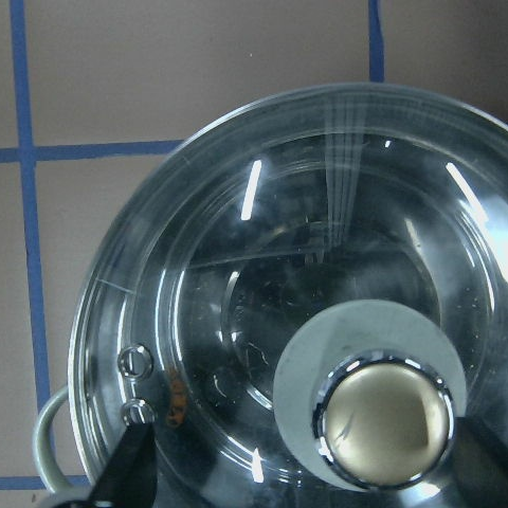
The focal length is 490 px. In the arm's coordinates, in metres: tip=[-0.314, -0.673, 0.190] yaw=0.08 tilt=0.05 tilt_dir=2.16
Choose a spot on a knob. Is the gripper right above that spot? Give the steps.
Knob: pixel (383, 423)
Where the gripper would land: (300, 429)
Gap right in the picture: about 0.024 m
Gap up in the picture: about 0.008 m
Picture right, in the arm's axes = (cos(yaw), sin(yaw)) = (cos(0.08), sin(0.08)) = (0.997, 0.080)
Picture up, in the arm's axes = (-sin(yaw), cos(yaw)) = (-0.080, 0.997)
Move = gap right * picture right + gap up * picture up = 0.024 * (0.997, 0.080) + 0.008 * (-0.080, 0.997) = (0.023, 0.010) m
Goal = tip + move = (-0.314, -0.673) + (0.023, 0.010) = (-0.291, -0.663) m
Length of the move = sqrt(0.023^2 + 0.010^2) = 0.025 m
Lined up (within 0.02 m)? 0.025 >= 0.02, so no
